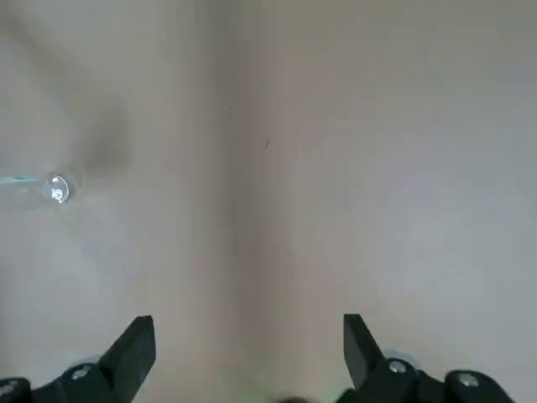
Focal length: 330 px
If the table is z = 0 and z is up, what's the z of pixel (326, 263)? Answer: approx. 0.0 cm
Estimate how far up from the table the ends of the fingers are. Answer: approx. 49.7 cm
